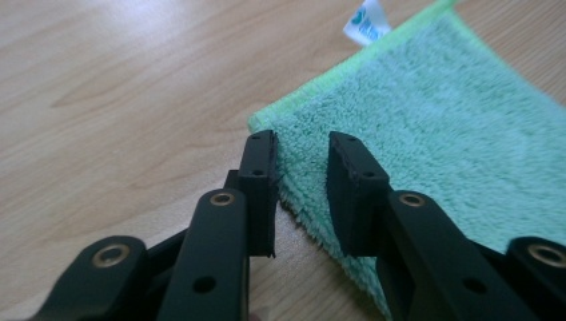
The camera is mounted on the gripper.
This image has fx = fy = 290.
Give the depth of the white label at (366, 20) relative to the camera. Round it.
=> about 13 centimetres
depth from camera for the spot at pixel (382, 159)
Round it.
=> about 11 centimetres
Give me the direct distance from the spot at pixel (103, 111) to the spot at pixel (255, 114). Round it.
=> about 7 centimetres
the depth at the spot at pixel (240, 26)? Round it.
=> about 15 centimetres
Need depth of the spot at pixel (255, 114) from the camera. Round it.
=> about 12 centimetres
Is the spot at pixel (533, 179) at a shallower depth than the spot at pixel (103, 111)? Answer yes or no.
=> yes
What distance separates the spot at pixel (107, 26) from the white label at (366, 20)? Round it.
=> about 13 centimetres
